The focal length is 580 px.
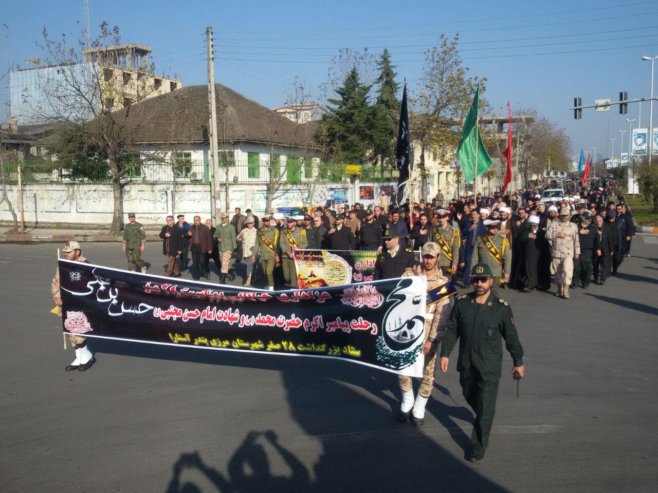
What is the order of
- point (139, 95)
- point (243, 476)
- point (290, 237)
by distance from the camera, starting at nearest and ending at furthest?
point (243, 476) < point (290, 237) < point (139, 95)

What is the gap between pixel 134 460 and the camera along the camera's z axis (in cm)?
520

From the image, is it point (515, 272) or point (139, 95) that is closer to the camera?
point (515, 272)

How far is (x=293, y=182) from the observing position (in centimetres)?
3444

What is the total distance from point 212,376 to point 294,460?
2.64 m

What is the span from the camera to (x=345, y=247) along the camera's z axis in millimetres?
14328

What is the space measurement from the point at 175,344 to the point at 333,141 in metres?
38.3

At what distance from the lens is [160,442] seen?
5.55m

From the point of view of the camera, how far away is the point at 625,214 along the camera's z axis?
55.2ft

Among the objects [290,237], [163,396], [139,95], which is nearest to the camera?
[163,396]

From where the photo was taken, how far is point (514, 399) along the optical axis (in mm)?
6551

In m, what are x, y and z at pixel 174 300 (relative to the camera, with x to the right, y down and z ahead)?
(-1.95, 0.68, 7.32)

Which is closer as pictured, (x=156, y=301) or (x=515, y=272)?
(x=156, y=301)

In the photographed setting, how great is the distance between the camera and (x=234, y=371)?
7.73 metres

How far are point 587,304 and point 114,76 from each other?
26.9m

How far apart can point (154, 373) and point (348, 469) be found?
3.65 metres

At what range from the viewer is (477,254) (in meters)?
11.6

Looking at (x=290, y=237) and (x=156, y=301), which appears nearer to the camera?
(x=156, y=301)

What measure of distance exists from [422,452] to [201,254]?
448 inches

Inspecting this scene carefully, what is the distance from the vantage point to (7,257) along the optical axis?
20297 mm

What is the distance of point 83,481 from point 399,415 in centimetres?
303

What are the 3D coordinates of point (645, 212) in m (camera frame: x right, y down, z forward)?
(20.70, -2.20, 37.97)

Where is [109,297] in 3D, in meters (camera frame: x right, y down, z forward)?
(-2.84, 0.66, 7.52)
